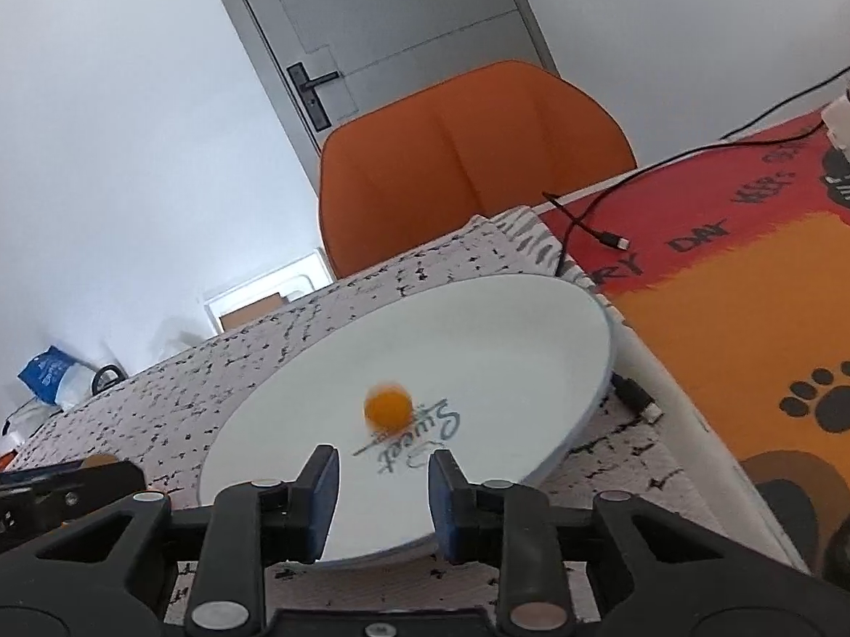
the small orange physical width - 1 inch
camera-to-white plate distance - 11 inches
